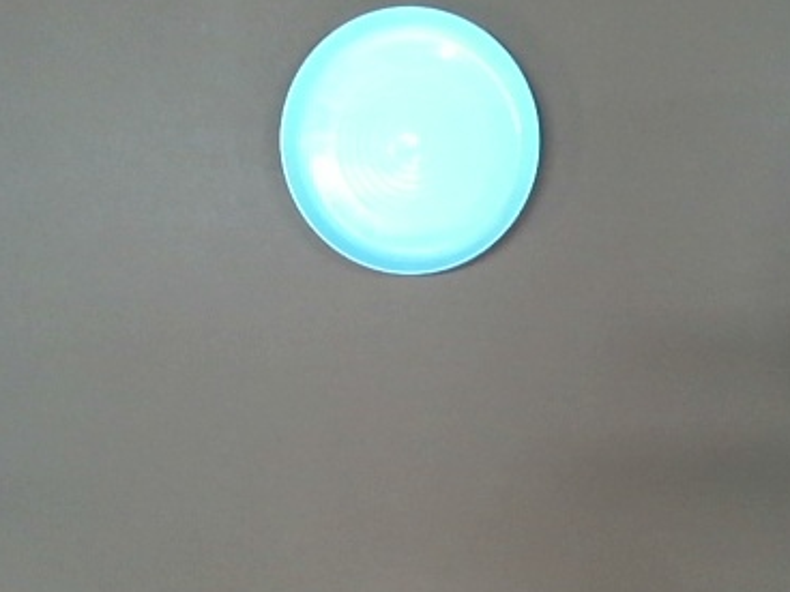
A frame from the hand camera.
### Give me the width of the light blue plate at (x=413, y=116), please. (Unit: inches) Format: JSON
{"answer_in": 7.2}

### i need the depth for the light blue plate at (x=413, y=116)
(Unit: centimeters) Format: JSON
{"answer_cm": 59.8}

